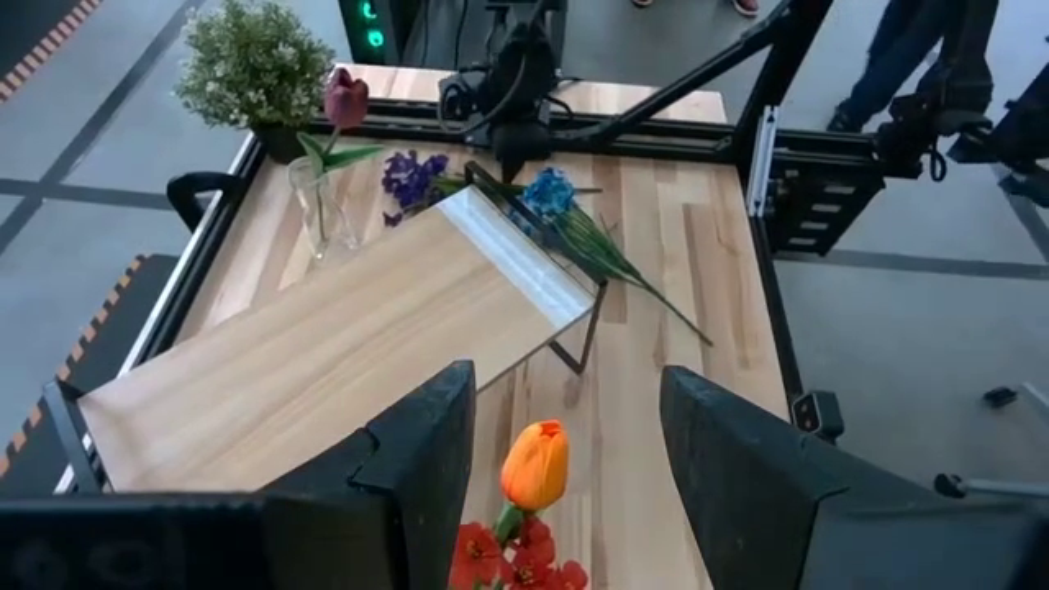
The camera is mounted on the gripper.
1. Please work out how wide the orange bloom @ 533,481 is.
approx. 3.4cm
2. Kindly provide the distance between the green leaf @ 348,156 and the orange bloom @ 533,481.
approx. 37.5cm
